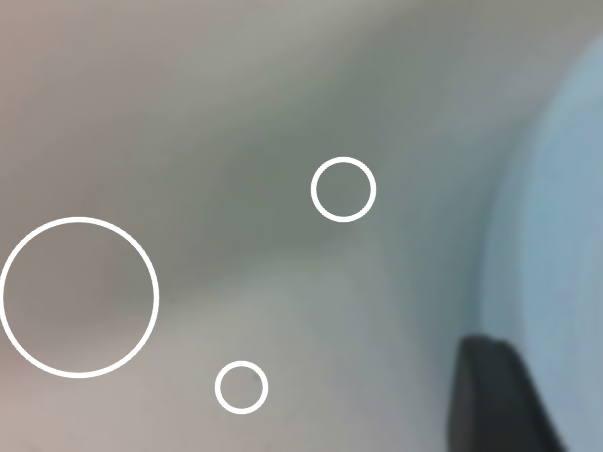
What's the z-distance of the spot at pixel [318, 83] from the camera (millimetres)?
225 mm

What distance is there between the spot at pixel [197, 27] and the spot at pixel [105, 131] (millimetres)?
44 mm

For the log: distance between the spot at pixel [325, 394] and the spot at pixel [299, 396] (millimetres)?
8 mm

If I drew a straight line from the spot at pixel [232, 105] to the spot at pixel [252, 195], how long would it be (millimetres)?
28 mm

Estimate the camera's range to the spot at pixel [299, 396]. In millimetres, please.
195 mm

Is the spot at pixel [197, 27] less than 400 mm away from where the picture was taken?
yes

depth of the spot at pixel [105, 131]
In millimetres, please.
196 mm

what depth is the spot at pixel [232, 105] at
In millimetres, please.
212 mm

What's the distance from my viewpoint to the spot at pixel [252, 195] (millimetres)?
205 mm

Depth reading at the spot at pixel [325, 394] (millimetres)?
197 mm

